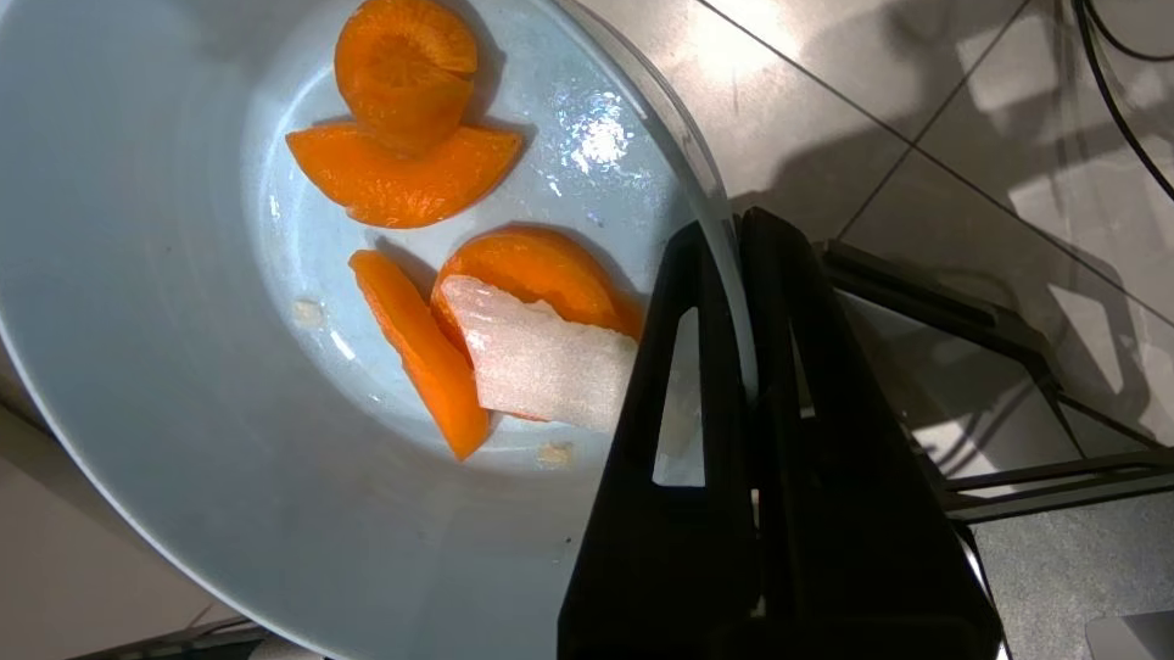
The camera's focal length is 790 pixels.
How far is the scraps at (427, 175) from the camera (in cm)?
13.4
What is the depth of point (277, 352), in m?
0.144
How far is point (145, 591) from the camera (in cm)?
98.9
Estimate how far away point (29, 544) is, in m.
0.957
